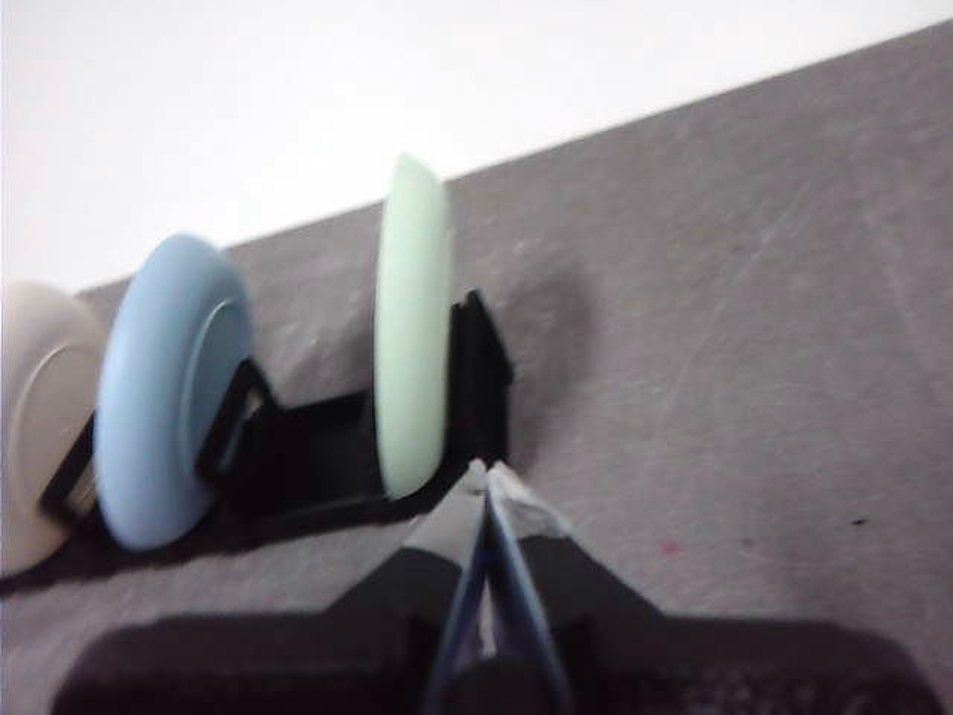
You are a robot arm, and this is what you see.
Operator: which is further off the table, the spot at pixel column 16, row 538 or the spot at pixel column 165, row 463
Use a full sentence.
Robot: Of the spot at pixel column 16, row 538 and the spot at pixel column 165, row 463, the spot at pixel column 165, row 463 is higher.
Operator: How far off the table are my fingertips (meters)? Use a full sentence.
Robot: The fingertips are 0.211 m off the table.
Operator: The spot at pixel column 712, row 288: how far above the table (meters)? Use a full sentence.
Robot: The spot at pixel column 712, row 288 is 0.000 m above the table.
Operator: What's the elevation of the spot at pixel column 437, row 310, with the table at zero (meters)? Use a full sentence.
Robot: The spot at pixel column 437, row 310 is 0.141 m above the table.
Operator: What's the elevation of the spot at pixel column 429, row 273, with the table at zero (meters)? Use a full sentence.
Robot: The spot at pixel column 429, row 273 is 0.156 m above the table.
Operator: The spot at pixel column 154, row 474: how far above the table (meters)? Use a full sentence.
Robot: The spot at pixel column 154, row 474 is 0.105 m above the table.
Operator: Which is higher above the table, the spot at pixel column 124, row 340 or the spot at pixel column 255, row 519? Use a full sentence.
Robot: The one that's higher is the spot at pixel column 124, row 340.
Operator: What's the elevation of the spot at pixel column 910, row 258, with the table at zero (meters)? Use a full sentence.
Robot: The spot at pixel column 910, row 258 is 0.000 m above the table.
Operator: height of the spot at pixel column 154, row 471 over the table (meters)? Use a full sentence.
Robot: Relative to the table, the height of the spot at pixel column 154, row 471 is 0.107 m.
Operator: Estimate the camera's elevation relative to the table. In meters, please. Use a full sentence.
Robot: The lens's height over the table is 0.312 m.
